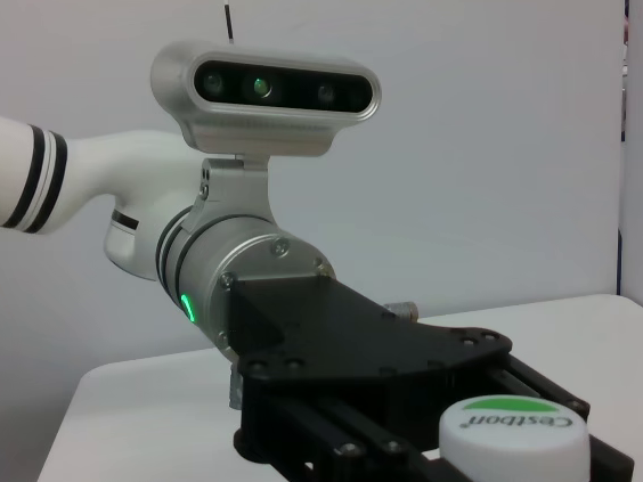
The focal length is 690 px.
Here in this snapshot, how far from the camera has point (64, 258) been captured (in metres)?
0.704

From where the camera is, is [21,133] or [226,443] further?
[226,443]

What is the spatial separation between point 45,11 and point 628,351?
62.9cm

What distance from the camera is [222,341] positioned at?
9.99 inches

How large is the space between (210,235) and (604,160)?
599mm

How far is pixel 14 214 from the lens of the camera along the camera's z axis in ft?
1.220

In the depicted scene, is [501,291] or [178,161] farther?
[501,291]

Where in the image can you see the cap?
(511, 447)

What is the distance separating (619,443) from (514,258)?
287 millimetres

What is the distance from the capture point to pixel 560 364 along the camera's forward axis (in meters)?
0.651

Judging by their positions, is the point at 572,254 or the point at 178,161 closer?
the point at 178,161

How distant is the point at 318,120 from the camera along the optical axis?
0.889 ft

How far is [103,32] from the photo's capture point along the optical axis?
648 millimetres

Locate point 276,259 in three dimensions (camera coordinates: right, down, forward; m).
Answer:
(-0.017, 0.007, 0.265)

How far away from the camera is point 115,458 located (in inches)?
22.14

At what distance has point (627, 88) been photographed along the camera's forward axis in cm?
73.1

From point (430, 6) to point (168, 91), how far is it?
0.488m

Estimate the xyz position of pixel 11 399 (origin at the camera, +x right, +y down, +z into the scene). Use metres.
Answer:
(-0.328, 0.168, 0.740)
